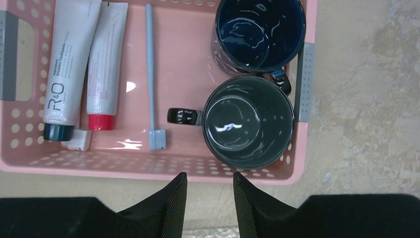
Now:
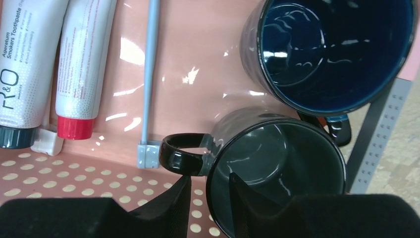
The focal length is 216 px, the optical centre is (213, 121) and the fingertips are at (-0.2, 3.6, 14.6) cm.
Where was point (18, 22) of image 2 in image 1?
[63, 51]
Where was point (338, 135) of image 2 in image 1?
[282, 86]
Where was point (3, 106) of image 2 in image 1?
[53, 108]
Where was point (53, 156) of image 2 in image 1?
[84, 152]
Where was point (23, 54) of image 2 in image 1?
[67, 72]
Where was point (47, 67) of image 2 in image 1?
[80, 81]
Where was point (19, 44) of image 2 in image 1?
[64, 65]
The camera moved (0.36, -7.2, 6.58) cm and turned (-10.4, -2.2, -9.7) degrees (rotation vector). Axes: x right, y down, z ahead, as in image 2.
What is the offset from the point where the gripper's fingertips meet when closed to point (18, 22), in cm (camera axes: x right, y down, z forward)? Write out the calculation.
Match in image 1: (63, 51)
Lens distortion: small
With the camera's turn undone = (63, 51) rotated by (10.4, 2.2, 9.7) degrees = (80, -19)
Parallax in x = 80 - 18 = 62 px
Pixels from centre = 80 - 213 = -133 px
Depth = (focal length * move right - pixels from centre * move ahead) / parallax = (216 * 0.36 - (-133) * 6.58) / 62 = (77.76 - (-875.14)) / 62 = 952.9 / 62 = 15.4 cm
Right of the camera ~ -14.2 cm
Down from the camera ~ -7.2 cm
From the fingertips = (right, down, depth) - fingertips = (-14.2, -7.2, 15.4) - (-0.2, 3.6, 14.6) = (-14.0, -10.8, 0.8) cm
Between the fingers? no
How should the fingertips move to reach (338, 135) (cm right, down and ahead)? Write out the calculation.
Match in image 1: (282, 86)
Lens distortion: small
With the camera's turn undone = (282, 86) rotated by (10.4, 2.2, 9.7) degrees = (303, 57)
Parallax in y = 57 - 135 = -78 px
Pixels from centre = 57 - 121 = -64 px
Depth = (focal length * move down - pixels from centre * move ahead) / parallax = (216 * (-7.2) - (-64) * 6.58) / (-78) = (-1555.2 - (-421.12)) / (-78) = -1134.08 / (-78) = 14.5 cm
Right of the camera = (x - centre x) * depth / focal length = (338 - 213) * 14.5 / 216 = 8.4 cm
Down from the camera = (y - centre y) * depth / focal length = (135 - 121) * 14.5 / 216 = 0.9 cm
From the fingertips = (right, down, depth) - fingertips = (8.4, 0.9, 14.5) - (-0.2, 3.6, 14.6) = (8.6, -2.7, -0.1) cm
Between the fingers? no
